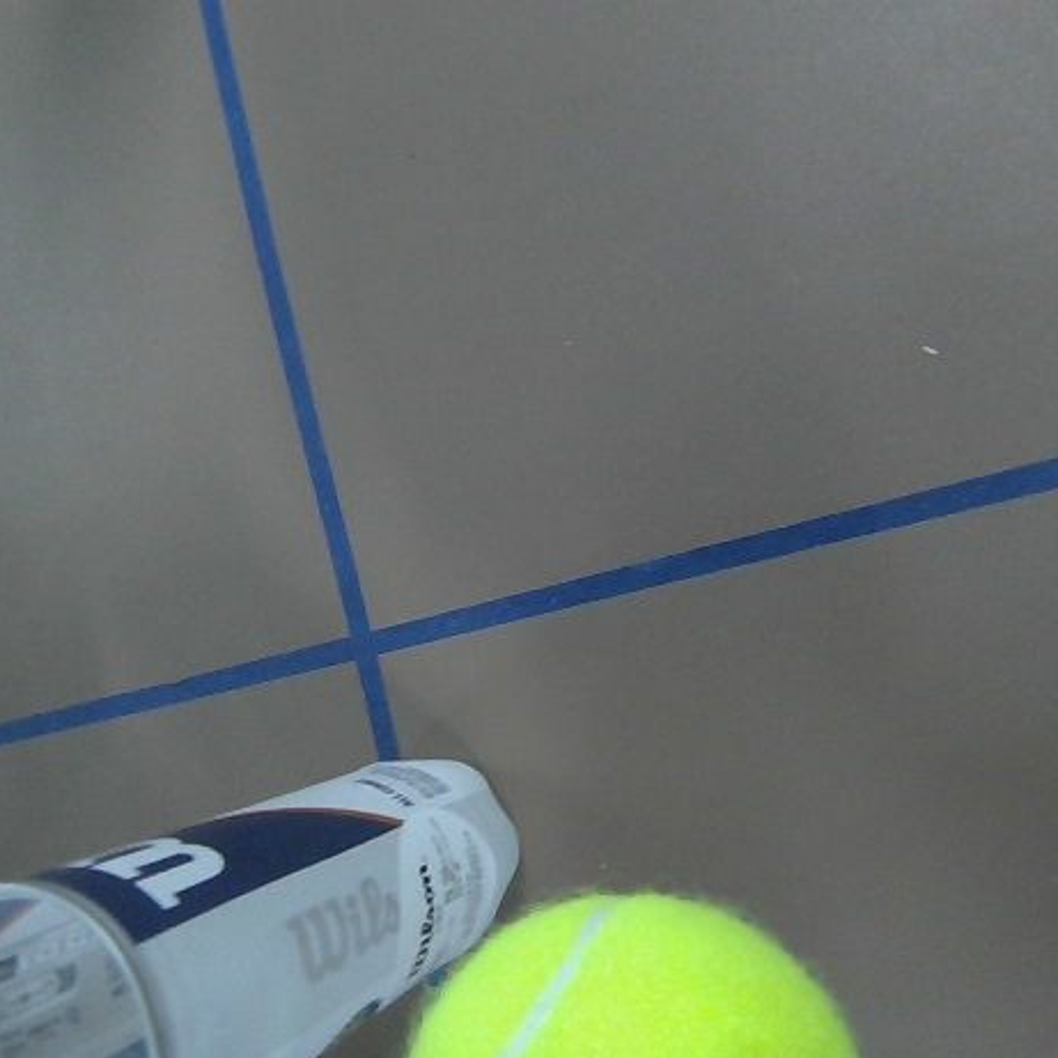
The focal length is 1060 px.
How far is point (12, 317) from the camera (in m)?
0.496
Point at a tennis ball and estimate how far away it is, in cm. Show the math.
Pixel: (607, 997)
Endpoints: (434, 997), (829, 997)
Size in the image = 829 - 434 = 395 px
Physical size ≈ 6.1 cm
Distance from the camera = focal length × physical size / size in the image = 1060 × 6.1 / 395 = 16.4 cm
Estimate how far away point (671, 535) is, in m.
0.392
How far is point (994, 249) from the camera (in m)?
0.355
